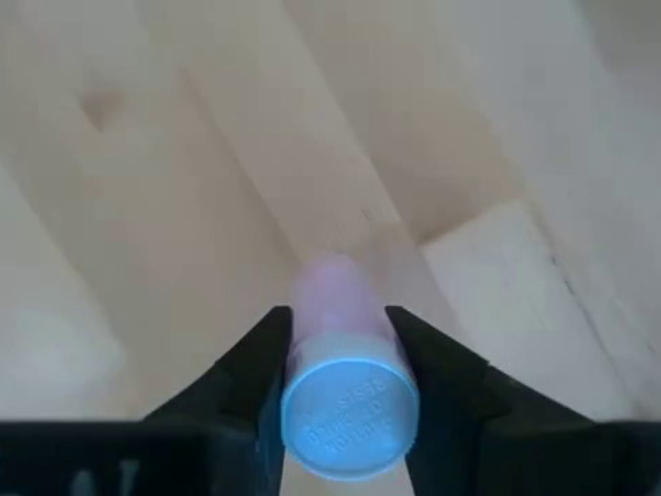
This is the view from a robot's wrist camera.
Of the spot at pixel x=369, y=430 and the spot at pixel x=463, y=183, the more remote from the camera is the spot at pixel x=463, y=183.
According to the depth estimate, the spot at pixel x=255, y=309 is 20.0 cm from the camera.
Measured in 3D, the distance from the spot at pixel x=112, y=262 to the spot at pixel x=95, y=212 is 2.4 cm.
